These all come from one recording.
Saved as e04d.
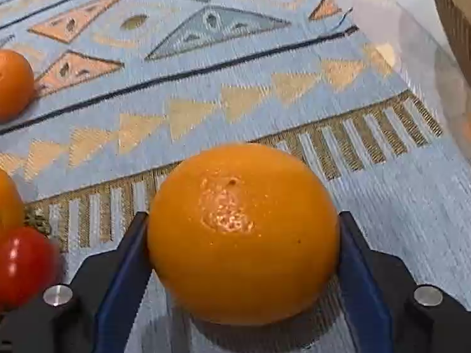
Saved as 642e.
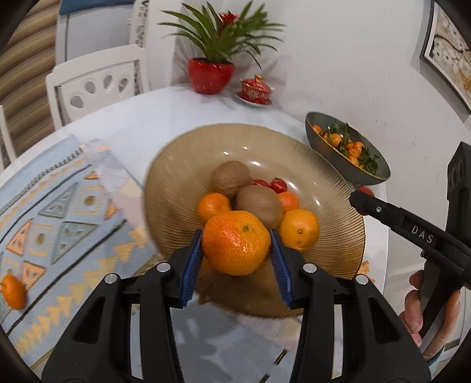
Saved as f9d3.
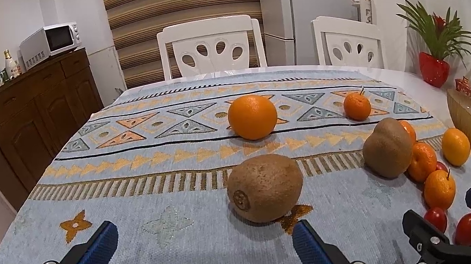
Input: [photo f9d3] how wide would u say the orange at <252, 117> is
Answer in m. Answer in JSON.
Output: {"estimate_m": 0.060}
